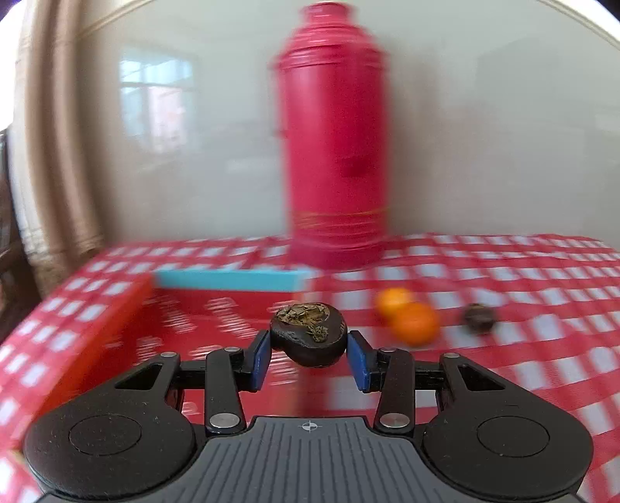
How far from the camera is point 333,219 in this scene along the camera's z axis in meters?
0.347

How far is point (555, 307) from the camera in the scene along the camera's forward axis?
0.843 ft

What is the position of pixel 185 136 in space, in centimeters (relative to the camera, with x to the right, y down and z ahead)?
(-22.6, -23.9, 45.5)

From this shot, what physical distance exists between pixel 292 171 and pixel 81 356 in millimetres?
307

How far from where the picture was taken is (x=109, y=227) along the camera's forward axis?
21.78 inches

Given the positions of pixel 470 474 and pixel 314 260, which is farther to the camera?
pixel 314 260

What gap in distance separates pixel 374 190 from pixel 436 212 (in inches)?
7.83

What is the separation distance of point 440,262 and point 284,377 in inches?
10.49

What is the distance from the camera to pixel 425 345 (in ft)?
0.798

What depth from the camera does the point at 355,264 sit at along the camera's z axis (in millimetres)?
371

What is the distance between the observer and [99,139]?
1.517 feet

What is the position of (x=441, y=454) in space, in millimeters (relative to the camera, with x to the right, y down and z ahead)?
(28, 39, 46)

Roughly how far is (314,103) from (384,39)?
230 mm

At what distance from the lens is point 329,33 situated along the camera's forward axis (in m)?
0.247

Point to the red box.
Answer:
[97,321]

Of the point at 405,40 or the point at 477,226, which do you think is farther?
the point at 477,226

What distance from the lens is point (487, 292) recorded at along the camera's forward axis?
0.988 ft

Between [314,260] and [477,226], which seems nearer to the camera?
[314,260]
